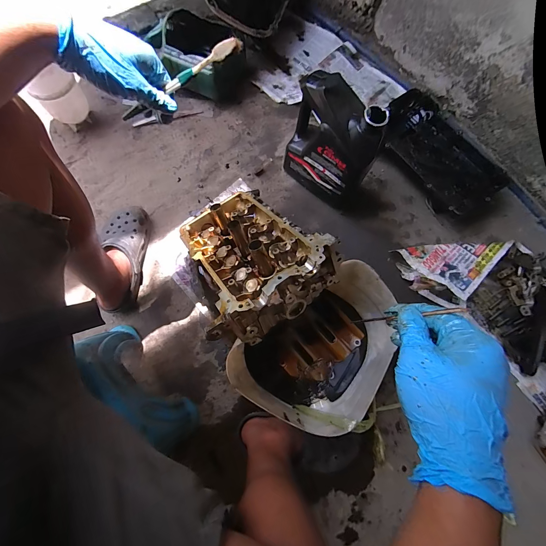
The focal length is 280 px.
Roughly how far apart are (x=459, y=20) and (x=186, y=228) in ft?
2.751

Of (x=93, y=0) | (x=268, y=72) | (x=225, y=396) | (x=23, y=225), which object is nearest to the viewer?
(x=23, y=225)

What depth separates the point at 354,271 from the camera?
605mm

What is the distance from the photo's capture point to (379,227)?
0.779 m

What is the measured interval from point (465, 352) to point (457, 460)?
0.070m

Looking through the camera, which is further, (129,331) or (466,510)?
(129,331)

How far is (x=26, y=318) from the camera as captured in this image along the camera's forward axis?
0.305 metres

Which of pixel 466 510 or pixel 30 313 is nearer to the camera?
pixel 466 510

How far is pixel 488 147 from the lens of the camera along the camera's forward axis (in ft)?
2.641

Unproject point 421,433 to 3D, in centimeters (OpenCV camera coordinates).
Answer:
(10.2, 11.0, 19.1)

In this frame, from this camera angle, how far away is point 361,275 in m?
0.602

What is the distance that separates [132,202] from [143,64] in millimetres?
517

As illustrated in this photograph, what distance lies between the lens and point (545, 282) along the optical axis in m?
0.732

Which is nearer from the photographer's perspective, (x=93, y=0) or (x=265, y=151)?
(x=265, y=151)

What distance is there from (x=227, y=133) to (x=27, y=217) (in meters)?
0.648

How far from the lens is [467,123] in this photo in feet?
2.679

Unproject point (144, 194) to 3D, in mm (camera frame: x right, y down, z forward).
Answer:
(-354, -216, 773)

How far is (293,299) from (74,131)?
2.740ft

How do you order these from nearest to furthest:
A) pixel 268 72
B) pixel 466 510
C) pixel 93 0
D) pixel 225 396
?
pixel 466 510
pixel 225 396
pixel 268 72
pixel 93 0

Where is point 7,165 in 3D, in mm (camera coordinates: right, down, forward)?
(-276, -112, 292)

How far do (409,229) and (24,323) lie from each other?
0.826 m

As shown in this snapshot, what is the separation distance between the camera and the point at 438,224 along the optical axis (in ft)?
2.583

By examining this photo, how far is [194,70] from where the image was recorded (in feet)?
1.054
